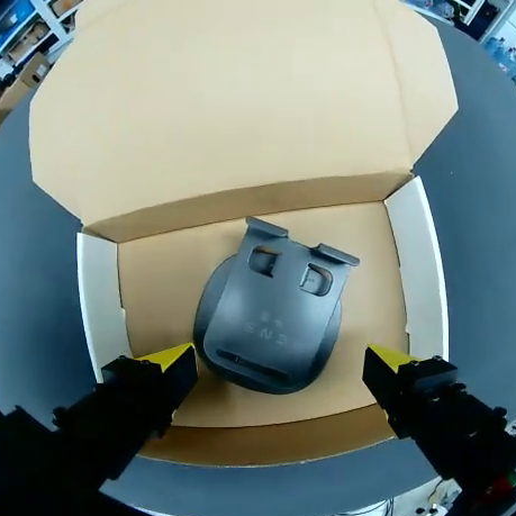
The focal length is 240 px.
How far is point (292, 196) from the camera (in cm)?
12.1
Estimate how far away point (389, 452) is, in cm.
12.8
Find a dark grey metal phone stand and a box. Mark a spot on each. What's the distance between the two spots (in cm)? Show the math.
Dark grey metal phone stand: at (269, 309), depth ~ 11.4 cm
Box: at (286, 134), depth ~ 9.0 cm
Gap in the image plane ~ 7.7 cm
Depth gap = 11.4 - 9.0 = 2.4 cm
Total distance = sqrt(gap in the image plane**2 + depth gap**2) = sqrt(7.7**2 + 2.4**2) = 8.1 cm
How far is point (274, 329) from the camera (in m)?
0.114
